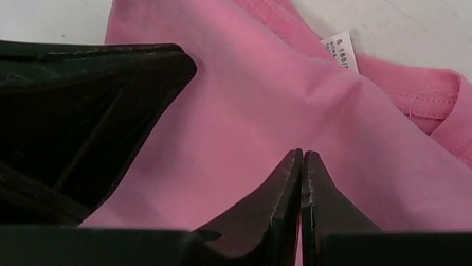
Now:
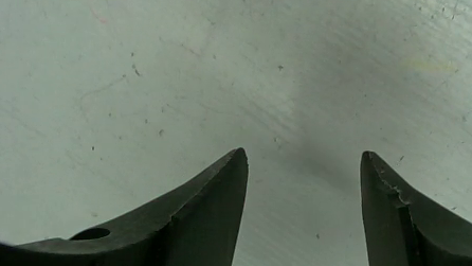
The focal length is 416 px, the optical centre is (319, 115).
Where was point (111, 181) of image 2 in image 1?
out of view
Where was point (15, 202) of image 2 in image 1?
out of view
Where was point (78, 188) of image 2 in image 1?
out of view
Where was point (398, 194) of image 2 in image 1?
on the gripper
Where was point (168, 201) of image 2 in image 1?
on the gripper
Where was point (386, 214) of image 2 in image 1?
on the gripper
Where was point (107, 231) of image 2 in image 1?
on the gripper
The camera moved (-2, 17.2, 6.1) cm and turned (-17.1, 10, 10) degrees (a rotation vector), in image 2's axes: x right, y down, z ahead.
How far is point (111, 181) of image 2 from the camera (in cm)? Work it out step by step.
In image 1: out of view, so can't triangulate
Estimated depth ≈ 22.2 cm
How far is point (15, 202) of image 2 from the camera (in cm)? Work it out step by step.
In image 1: out of view, so can't triangulate
Estimated depth ≈ 23.4 cm
